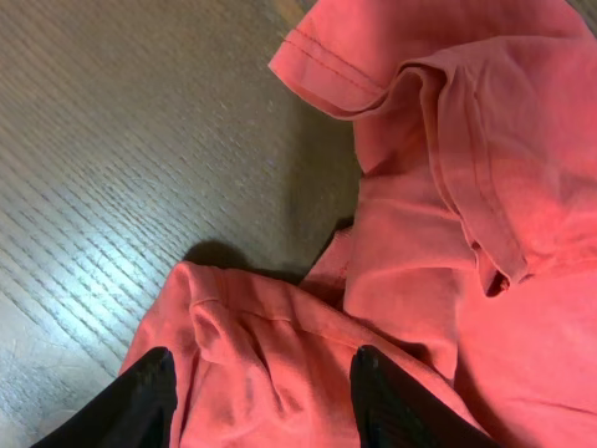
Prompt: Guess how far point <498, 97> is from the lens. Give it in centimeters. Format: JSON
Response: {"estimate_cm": 16.2}

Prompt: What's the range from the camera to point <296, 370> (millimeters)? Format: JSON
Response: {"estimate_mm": 167}

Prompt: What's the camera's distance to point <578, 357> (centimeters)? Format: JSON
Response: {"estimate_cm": 22.5}

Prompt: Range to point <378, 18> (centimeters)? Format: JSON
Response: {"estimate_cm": 17.3}

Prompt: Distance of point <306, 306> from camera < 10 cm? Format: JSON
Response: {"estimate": false}

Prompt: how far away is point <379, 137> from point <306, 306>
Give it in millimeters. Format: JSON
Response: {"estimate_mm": 79}

